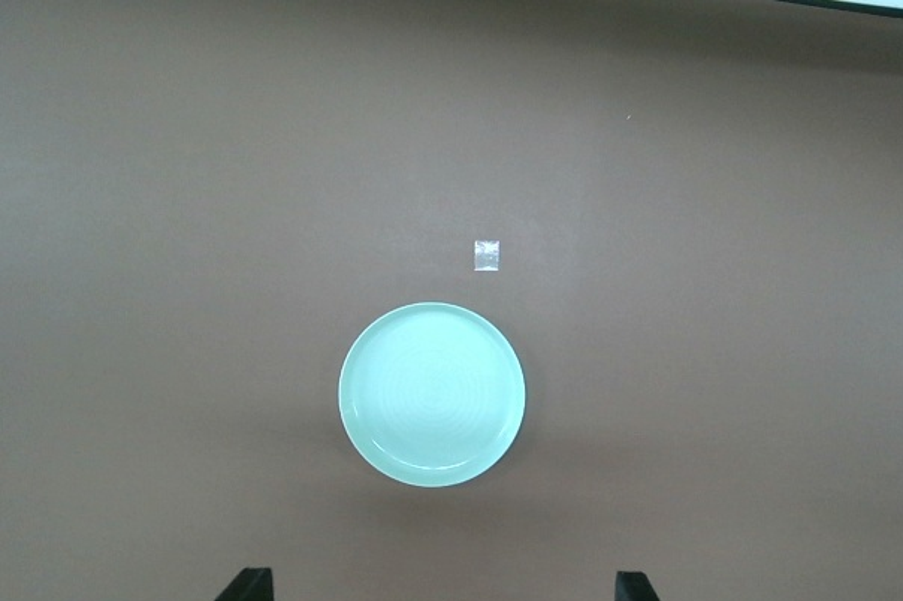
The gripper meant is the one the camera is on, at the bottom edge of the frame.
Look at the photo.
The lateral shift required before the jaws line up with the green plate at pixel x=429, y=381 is 44 millimetres to the left.
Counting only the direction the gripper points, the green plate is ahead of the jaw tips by 425 millimetres.
